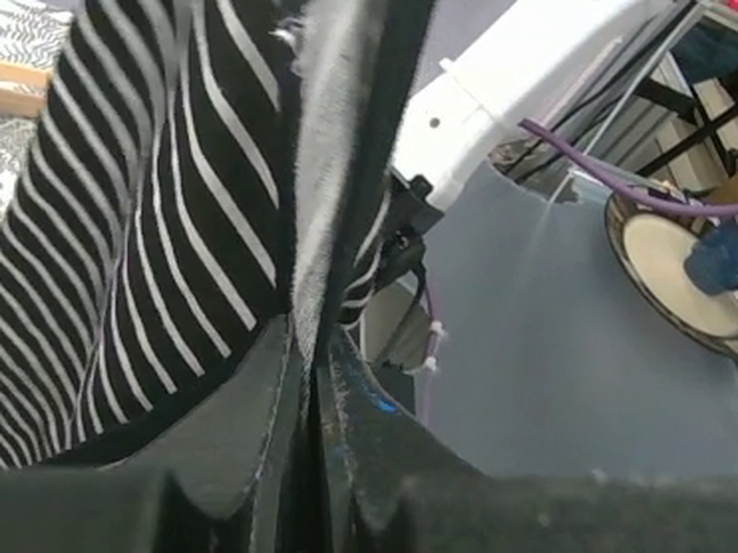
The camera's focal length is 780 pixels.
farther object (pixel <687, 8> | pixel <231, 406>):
pixel <687, 8>
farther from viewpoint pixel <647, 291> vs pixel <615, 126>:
pixel <615, 126>
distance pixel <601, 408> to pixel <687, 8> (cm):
36.3
